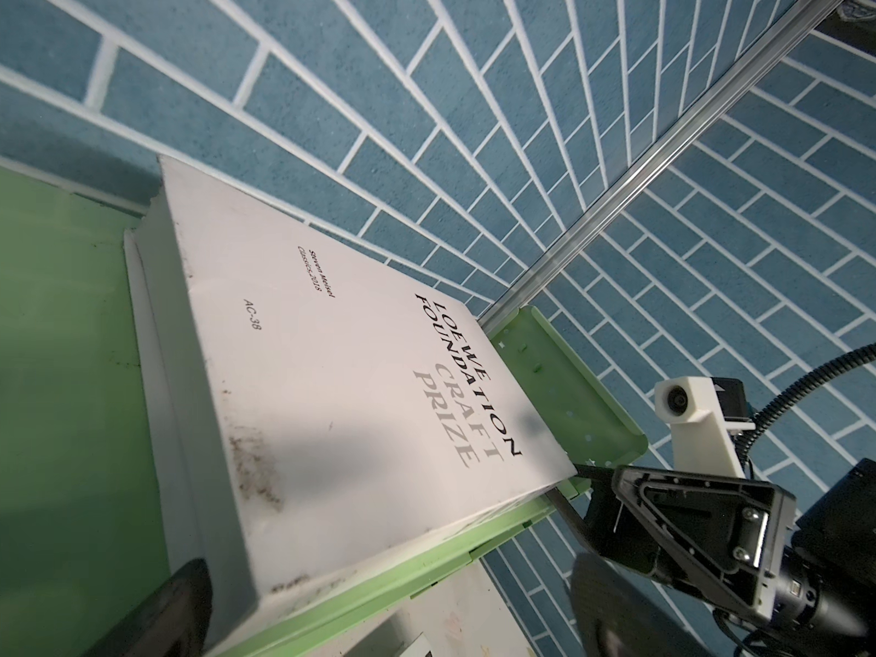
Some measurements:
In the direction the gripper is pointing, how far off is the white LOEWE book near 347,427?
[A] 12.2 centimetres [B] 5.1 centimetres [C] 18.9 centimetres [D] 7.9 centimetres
[B]
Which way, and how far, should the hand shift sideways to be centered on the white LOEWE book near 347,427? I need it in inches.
left by 0.6 inches
